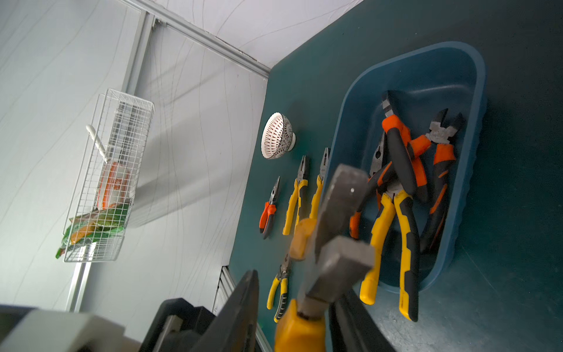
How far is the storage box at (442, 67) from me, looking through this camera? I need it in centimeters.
22.9 cm
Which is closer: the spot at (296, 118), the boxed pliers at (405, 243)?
the boxed pliers at (405, 243)
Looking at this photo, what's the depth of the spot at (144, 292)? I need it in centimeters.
63.1 cm
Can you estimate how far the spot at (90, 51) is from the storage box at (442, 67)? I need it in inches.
30.1 in
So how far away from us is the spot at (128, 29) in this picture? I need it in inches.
21.4 in
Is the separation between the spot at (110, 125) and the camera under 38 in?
yep
